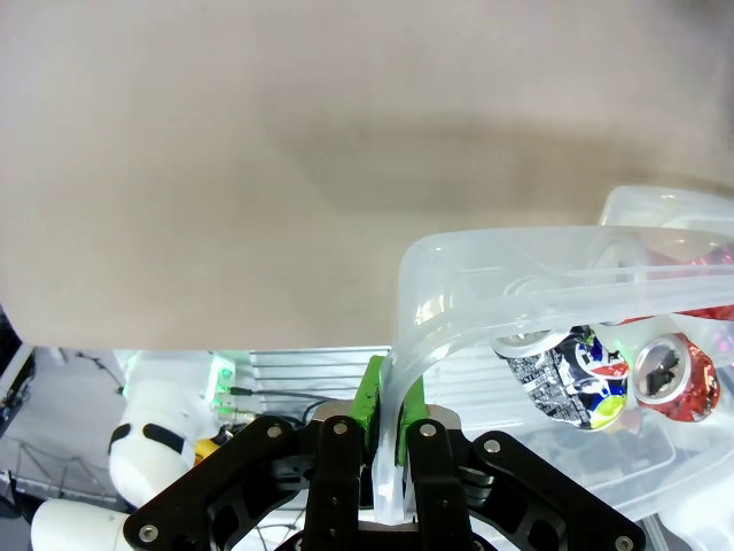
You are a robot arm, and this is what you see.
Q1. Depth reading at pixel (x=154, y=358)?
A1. 54.7 cm

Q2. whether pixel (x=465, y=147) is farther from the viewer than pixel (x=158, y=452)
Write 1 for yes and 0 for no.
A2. 0

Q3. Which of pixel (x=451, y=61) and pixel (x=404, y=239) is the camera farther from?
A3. pixel (x=404, y=239)

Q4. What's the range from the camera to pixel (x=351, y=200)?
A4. 34.8 cm

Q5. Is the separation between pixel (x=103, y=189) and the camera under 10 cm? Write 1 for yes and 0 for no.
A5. 0

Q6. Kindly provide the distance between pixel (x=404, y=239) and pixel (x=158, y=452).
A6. 38.4 cm

